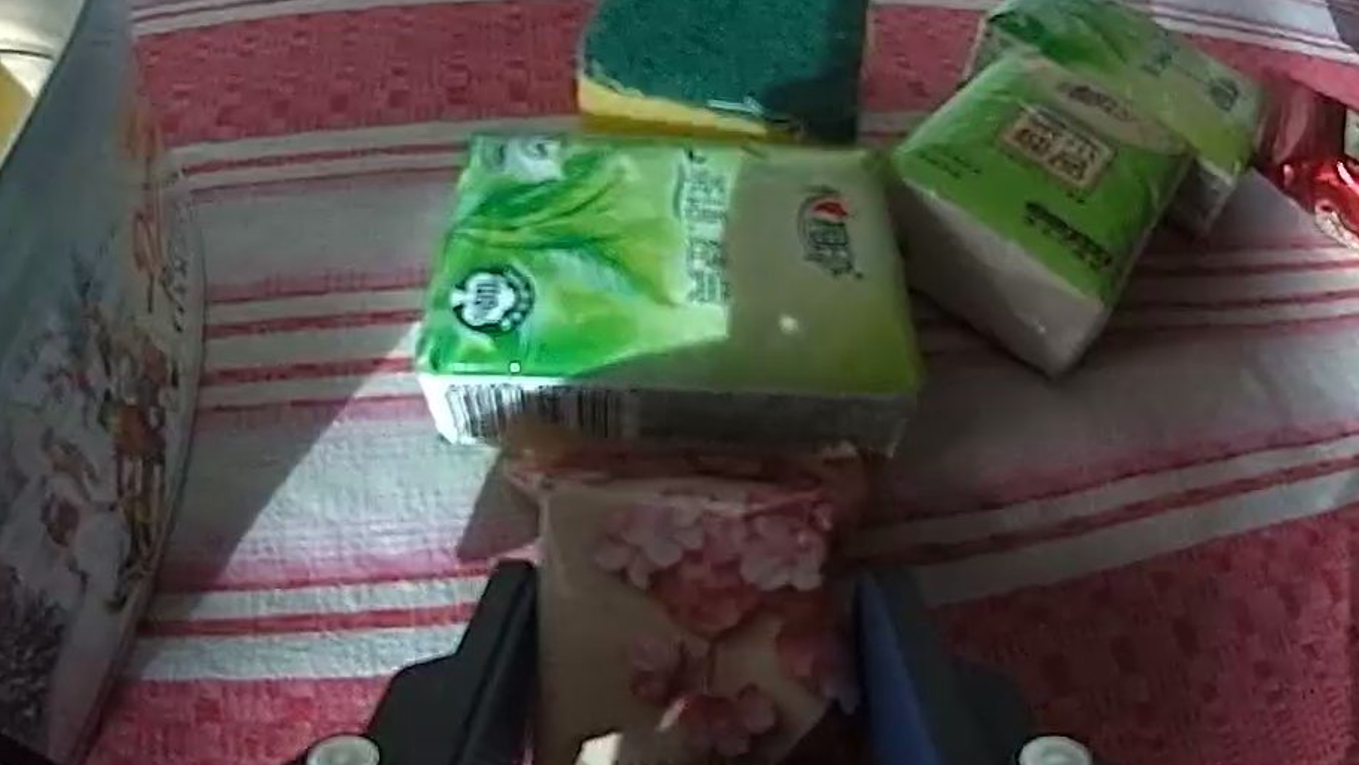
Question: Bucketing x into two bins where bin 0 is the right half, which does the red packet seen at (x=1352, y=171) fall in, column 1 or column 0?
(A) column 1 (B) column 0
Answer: B

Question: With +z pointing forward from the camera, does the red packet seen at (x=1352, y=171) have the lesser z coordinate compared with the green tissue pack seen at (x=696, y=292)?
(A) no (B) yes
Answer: A

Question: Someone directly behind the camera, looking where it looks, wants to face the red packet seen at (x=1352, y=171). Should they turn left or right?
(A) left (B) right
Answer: B

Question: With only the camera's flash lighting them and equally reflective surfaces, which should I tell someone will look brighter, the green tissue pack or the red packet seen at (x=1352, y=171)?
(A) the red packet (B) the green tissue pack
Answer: B

